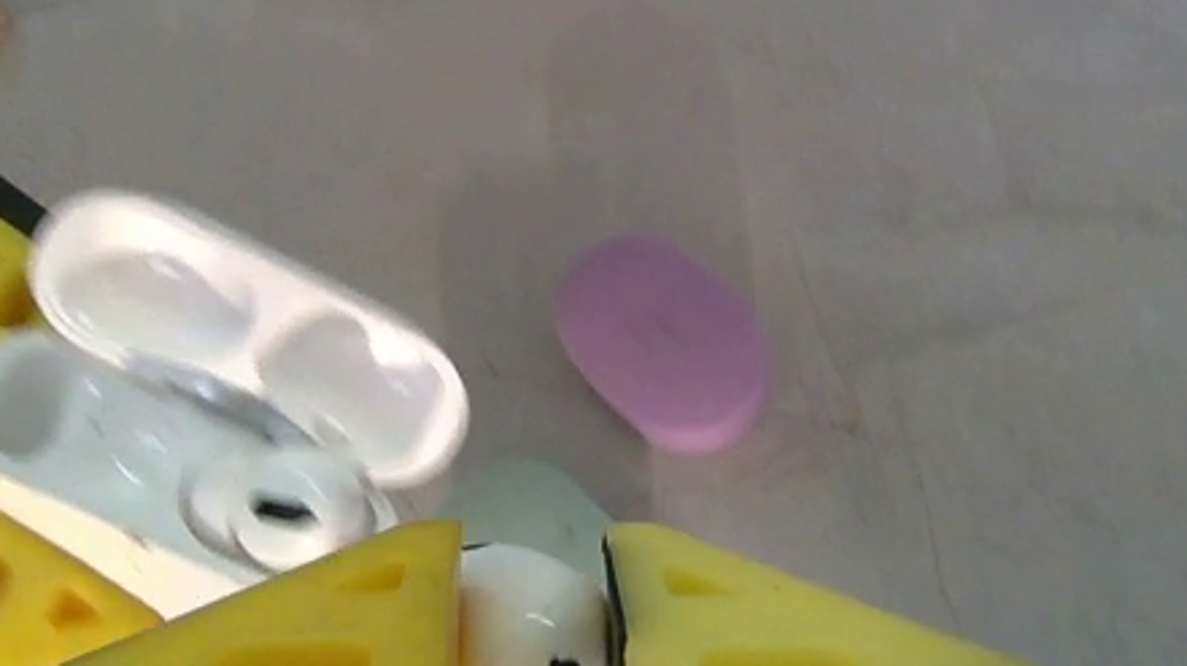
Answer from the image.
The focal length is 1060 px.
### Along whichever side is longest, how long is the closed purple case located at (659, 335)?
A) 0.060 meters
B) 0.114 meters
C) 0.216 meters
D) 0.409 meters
A

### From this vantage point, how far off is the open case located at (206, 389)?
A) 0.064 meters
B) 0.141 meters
B

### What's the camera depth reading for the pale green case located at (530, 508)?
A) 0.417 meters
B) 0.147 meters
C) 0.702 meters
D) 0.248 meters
D

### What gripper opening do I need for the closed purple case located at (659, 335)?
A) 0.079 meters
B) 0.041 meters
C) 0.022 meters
B

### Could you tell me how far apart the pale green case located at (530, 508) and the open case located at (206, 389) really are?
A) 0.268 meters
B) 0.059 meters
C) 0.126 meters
C

